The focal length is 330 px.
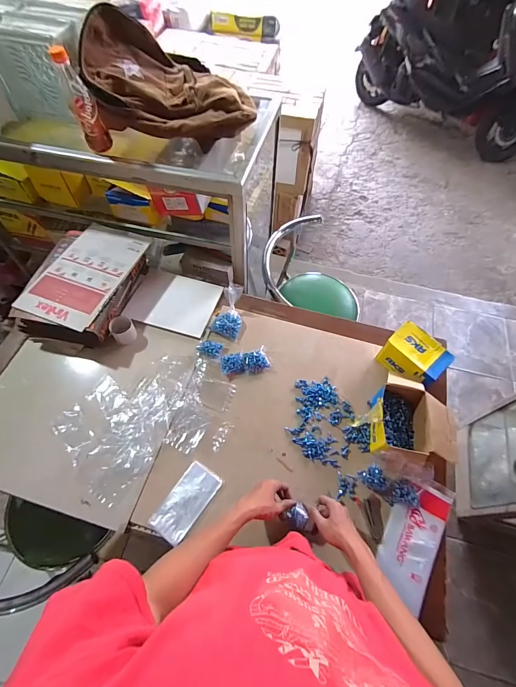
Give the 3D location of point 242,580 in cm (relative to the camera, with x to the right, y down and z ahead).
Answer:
(-1.8, 27.4, 38.3)

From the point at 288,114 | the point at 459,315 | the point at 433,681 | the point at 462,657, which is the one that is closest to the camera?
the point at 433,681

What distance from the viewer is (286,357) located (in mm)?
900

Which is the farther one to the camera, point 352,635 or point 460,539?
point 460,539

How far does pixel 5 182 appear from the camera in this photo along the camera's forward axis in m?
1.06

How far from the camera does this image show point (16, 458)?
0.85 m

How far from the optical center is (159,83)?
2.703 ft

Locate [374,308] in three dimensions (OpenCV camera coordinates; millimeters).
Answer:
(667, -199, 1904)

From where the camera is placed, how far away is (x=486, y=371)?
71.29 inches

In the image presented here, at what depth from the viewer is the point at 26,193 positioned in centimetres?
109.3

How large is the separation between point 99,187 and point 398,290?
1665 mm

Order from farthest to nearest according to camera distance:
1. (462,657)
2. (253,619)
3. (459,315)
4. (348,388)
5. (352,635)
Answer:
(459,315)
(462,657)
(348,388)
(352,635)
(253,619)

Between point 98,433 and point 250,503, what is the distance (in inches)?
16.43

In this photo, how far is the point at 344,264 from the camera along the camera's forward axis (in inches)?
94.15

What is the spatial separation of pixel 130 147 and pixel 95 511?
0.98m

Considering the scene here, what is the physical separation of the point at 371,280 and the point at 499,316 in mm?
735

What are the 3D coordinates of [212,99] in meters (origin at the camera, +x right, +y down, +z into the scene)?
(-0.113, -0.611, 0.832)

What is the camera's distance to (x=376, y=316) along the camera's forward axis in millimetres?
1877

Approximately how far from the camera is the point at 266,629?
272mm

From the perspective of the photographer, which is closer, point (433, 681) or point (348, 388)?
point (433, 681)

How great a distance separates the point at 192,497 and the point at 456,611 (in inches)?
49.25

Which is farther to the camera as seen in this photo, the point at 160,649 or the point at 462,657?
the point at 462,657

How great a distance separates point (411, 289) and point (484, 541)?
132.5cm
